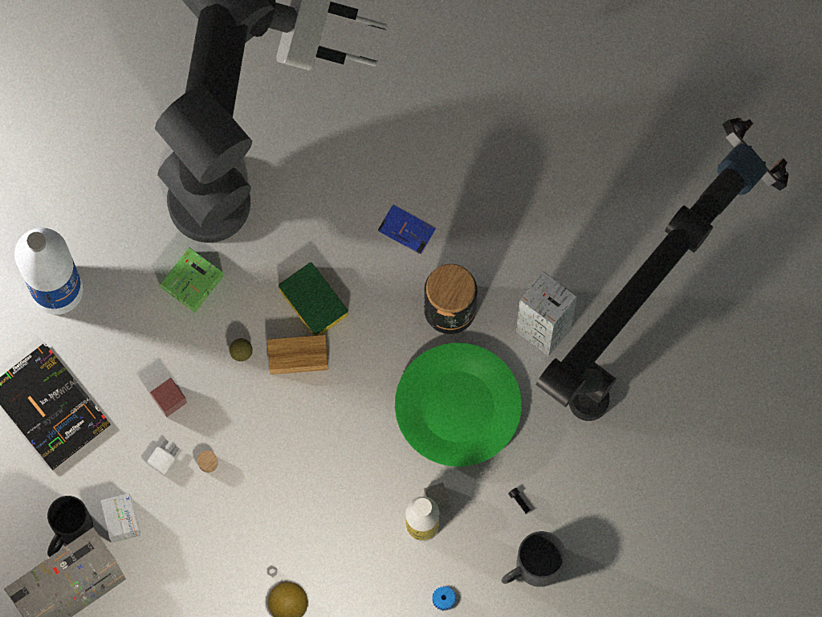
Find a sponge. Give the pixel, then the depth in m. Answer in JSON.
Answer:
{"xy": [313, 300], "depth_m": 5.344}

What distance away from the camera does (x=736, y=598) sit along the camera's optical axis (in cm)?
524.5

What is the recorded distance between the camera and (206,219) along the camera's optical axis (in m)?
5.259

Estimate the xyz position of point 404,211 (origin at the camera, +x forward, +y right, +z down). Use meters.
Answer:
(5.414, -0.010, -0.167)

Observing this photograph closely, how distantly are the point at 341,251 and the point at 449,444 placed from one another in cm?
38.6

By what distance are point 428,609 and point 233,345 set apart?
554 millimetres

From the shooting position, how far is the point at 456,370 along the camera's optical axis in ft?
17.518

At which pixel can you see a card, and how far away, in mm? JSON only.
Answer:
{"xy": [406, 229], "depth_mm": 5406}

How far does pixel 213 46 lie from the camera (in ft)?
16.797

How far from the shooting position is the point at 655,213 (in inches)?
213.10

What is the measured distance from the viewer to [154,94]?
17.943 ft

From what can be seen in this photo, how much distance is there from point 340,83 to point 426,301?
0.469m

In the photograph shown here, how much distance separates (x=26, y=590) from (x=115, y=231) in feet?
2.275

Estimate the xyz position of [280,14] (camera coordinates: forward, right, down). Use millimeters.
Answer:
(5240, -217, -490)

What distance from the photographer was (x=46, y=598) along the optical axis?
504.6 cm

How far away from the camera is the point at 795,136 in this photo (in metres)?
5.446
